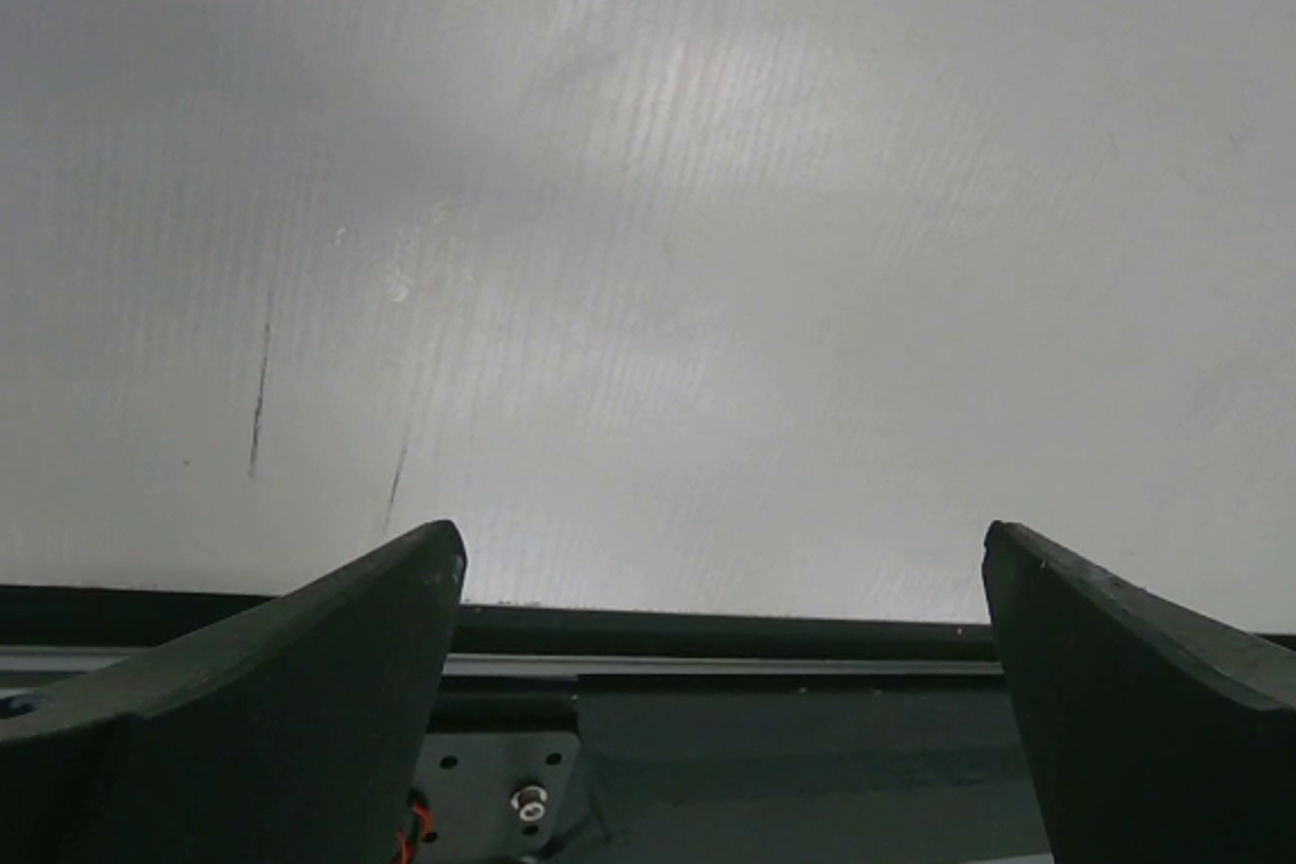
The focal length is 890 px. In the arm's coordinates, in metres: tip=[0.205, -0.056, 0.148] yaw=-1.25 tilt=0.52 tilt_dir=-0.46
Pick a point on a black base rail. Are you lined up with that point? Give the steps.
Black base rail: pixel (747, 715)
Where the gripper would land: (553, 276)
Error right in the image ≈ 0.061 m
Error up in the image ≈ -0.205 m
Image right, in the arm's axes = (cos(yaw), sin(yaw)) = (cos(-1.25), sin(-1.25)) = (0.315, -0.949)
Image up, in the arm's axes = (-sin(yaw), cos(yaw)) = (0.949, 0.315)
Move = error right · image right + error up · image up = 0.061 · (0.315, -0.949) + (-0.205) · (0.949, 0.315) = (-0.175, -0.122) m
New position = tip + move = (0.205, -0.056) + (-0.175, -0.122) = (0.030, -0.178) m
Length of the move = √((-0.175)² + (-0.122)²) = 0.213 m
Lined up (within 0.02 m)? 0.213 ≥ 0.02, so no
